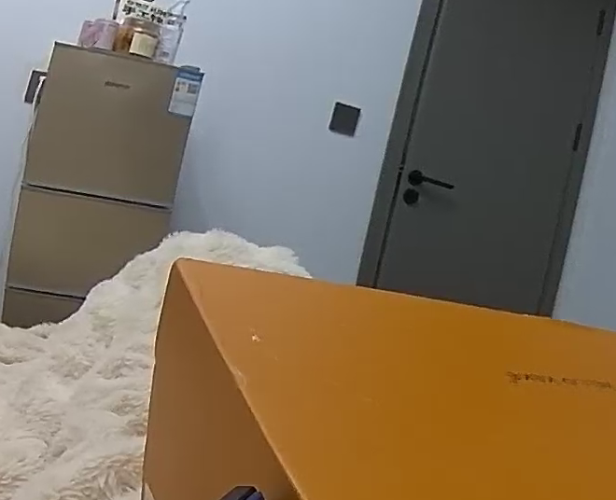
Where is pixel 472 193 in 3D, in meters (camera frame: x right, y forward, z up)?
(0.476, 2.018, 0.169)

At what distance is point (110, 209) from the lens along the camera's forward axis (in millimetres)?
1396

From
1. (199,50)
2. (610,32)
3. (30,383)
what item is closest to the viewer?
(30,383)

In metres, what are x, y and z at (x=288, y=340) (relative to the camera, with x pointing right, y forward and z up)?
(-0.006, 0.196, -0.025)

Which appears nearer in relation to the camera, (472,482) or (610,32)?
(472,482)

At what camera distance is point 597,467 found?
0.144 meters

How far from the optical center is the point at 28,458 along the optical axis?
43.2cm

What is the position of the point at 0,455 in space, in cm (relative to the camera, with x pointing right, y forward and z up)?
(-21.3, 42.9, -12.9)

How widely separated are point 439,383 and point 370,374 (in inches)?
0.72

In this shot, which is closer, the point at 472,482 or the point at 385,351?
the point at 472,482

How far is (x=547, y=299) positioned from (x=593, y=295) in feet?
0.552

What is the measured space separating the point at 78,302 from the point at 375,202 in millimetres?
897

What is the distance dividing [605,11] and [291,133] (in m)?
1.157

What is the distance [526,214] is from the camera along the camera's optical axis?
2.089 meters

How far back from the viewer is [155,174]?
1421 millimetres

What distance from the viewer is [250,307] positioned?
0.718 feet

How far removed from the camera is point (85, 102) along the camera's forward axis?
134.8 cm

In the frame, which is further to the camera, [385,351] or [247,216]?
[247,216]

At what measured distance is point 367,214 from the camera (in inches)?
76.83

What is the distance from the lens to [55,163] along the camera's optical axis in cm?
134.3

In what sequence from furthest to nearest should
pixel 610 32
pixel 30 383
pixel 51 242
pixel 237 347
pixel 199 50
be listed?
pixel 610 32, pixel 199 50, pixel 51 242, pixel 30 383, pixel 237 347

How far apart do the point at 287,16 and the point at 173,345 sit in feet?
5.652

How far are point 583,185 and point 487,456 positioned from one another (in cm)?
218.7
